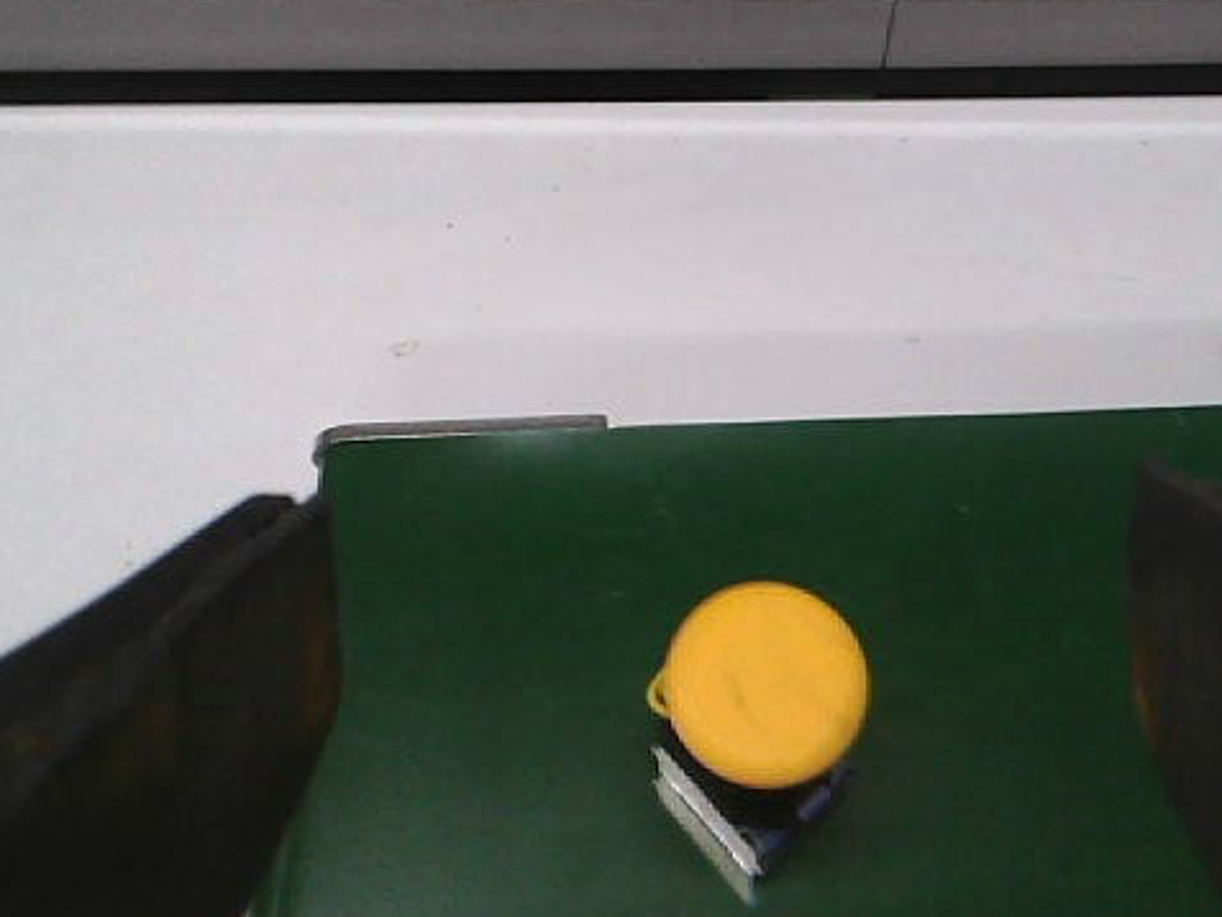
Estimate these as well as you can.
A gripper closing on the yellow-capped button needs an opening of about 1.6 inches.
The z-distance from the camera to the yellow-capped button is 9.8 inches.
